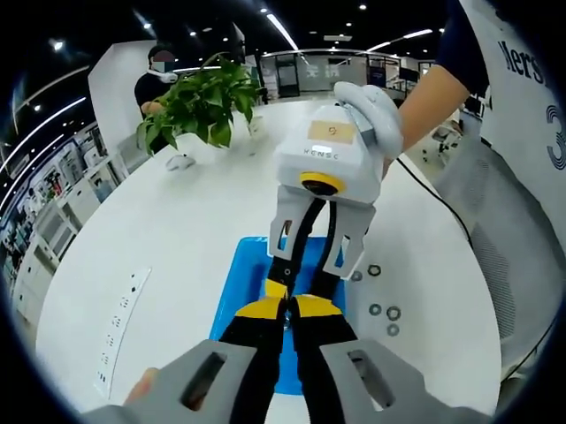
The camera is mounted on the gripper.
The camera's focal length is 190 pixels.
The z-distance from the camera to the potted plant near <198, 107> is 379mm.
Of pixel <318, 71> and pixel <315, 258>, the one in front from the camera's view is pixel <315, 258>.
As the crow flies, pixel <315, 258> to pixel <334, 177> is 153mm.
